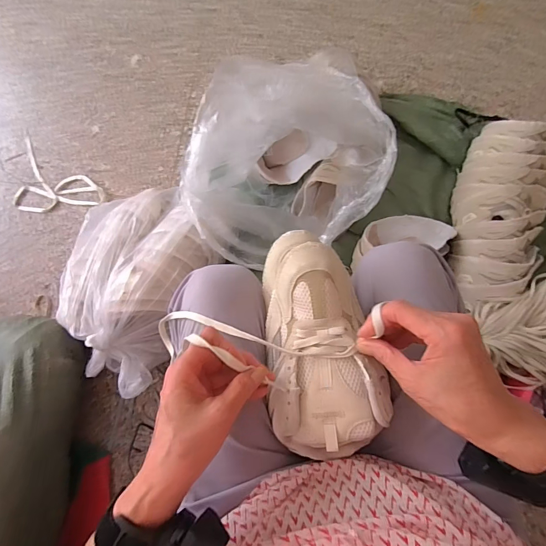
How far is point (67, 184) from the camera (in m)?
0.91
